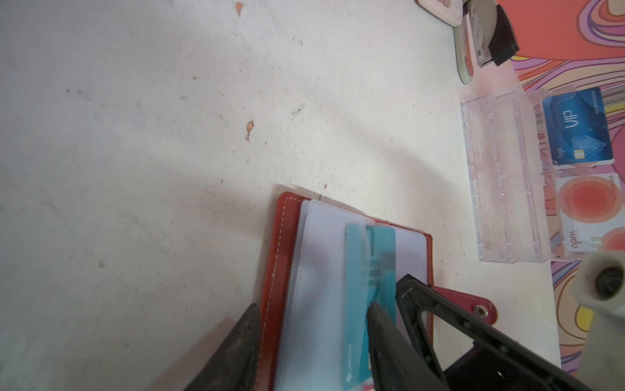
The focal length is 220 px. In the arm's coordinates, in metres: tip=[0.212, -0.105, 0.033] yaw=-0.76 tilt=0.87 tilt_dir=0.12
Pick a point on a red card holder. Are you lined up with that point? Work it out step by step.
Red card holder: at (280, 257)
Spot straight below the gripper: (290, 307)
Offset right in the image ≈ -0.004 m
Offset up in the image ≈ 0.023 m
Image right, in the arm's axes = (cos(yaw), sin(yaw)) = (cos(-0.76), sin(-0.76)) = (0.725, -0.689)
Image up, in the arm's axes = (-sin(yaw), cos(yaw)) = (0.689, 0.725)
Move = offset right · image right + offset up · image up = -0.004 · (0.725, -0.689) + 0.023 · (0.689, 0.725) = (0.013, 0.019) m
Target = tip + move = (0.212, -0.105) + (0.013, 0.019) = (0.225, -0.086) m
Length of the move = √(0.013² + 0.019²) = 0.023 m
Lined up (within 0.02 m)? 0.023 ≥ 0.02, so no
